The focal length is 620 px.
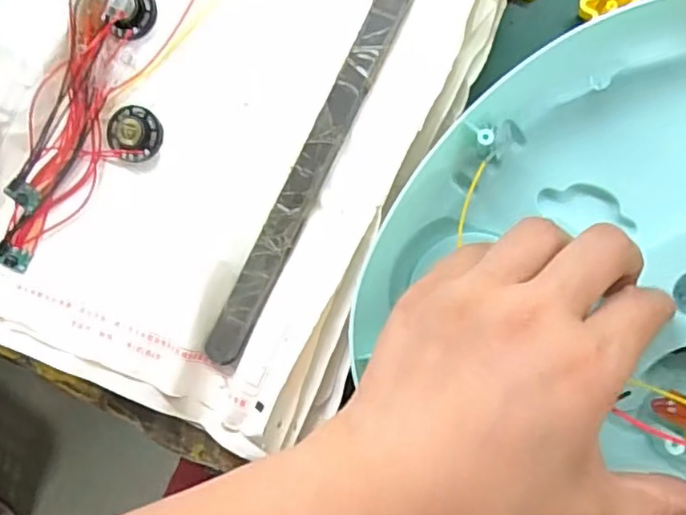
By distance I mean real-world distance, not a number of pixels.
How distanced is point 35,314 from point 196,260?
0.277ft

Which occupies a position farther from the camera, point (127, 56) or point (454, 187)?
point (127, 56)

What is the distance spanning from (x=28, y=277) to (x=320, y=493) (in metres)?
0.202

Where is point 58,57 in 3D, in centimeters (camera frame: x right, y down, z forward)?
(-14.1, -9.9, 30.2)

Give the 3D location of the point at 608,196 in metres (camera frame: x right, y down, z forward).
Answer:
(0.111, -0.026, 0.260)

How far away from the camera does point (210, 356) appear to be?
30.7 centimetres

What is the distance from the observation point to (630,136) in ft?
0.841

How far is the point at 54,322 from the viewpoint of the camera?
0.306m

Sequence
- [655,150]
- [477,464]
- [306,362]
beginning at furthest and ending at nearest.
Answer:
1. [306,362]
2. [655,150]
3. [477,464]

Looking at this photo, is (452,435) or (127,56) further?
(127,56)

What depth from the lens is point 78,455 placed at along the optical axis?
1.077 meters

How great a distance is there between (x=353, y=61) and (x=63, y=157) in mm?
152

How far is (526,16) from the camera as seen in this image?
1.021ft

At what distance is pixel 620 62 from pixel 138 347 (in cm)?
25.4

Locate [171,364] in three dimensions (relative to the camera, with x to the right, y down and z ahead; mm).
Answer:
(-85, 53, 306)

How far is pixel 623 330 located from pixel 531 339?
1.24 inches

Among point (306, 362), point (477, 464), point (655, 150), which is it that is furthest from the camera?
point (306, 362)

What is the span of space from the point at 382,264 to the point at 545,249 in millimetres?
62

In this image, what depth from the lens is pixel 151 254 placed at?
0.308 meters

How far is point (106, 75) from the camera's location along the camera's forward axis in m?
0.307

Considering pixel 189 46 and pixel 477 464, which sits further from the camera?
pixel 189 46

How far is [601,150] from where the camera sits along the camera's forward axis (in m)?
0.259

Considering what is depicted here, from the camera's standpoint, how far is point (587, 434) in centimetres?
18.7
